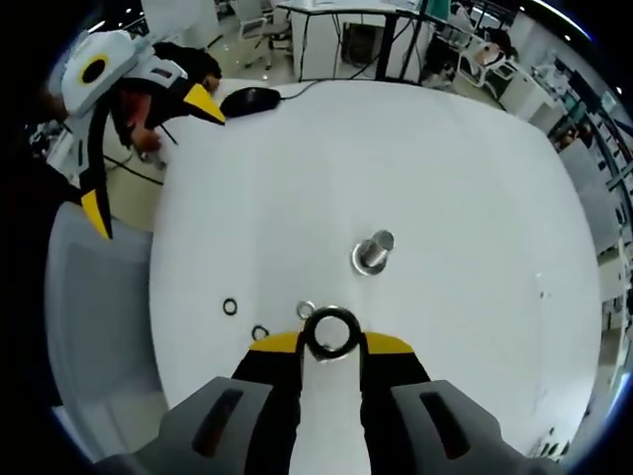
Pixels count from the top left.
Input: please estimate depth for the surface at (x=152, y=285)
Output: The depth is 20.0 cm.
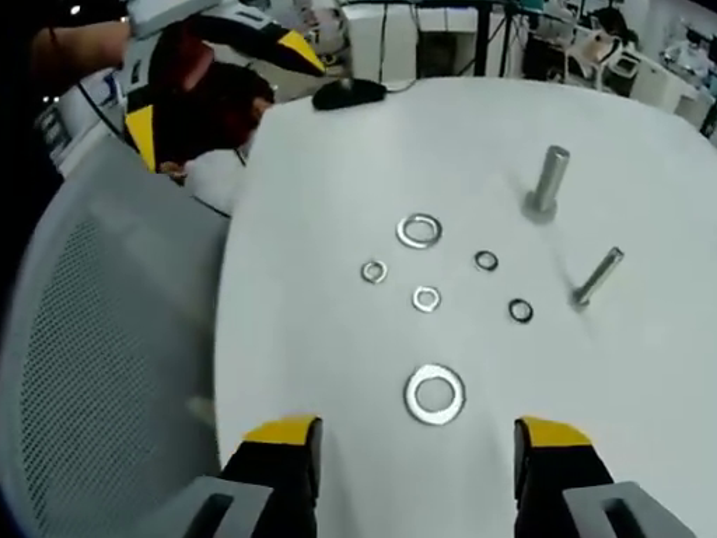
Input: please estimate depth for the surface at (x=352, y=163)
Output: The depth is 29.3 cm.
